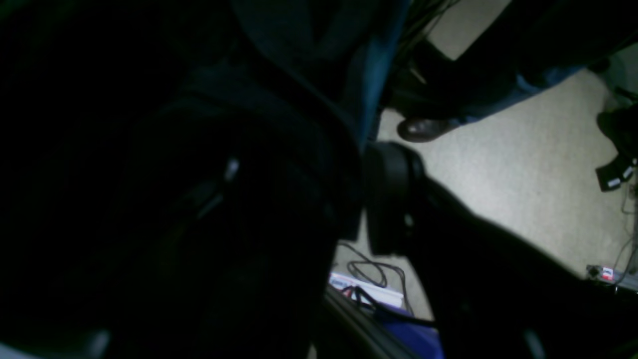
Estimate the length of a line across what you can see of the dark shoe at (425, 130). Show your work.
True size ≈ 20.1 cm
Endpoints: (397, 130), (451, 130)
Size in the image = 451 - 397 = 54 px
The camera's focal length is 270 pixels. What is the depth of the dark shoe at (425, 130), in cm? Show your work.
Depth = focal length × true size / size in the image = 270 × 20.1 / 54 = 100.5 cm
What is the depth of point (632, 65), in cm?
138.8
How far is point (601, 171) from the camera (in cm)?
123.0
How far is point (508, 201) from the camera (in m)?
1.09
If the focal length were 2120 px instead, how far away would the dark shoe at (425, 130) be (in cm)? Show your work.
Depth = focal length × true size / size in the image = 2120 × 20.1 / 54 = 789.1 cm
